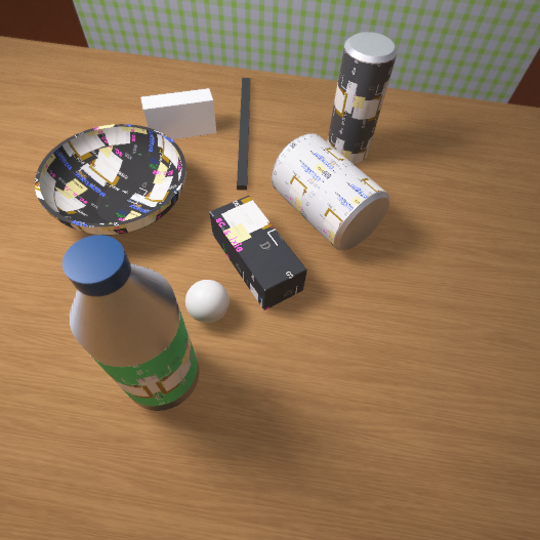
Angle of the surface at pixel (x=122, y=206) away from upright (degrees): 90
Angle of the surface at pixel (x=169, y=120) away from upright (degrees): 0
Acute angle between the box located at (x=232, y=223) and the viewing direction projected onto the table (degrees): 34
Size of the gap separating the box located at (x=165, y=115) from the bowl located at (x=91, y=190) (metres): 0.029
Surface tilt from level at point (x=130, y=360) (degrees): 90
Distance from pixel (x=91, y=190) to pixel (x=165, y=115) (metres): 0.125
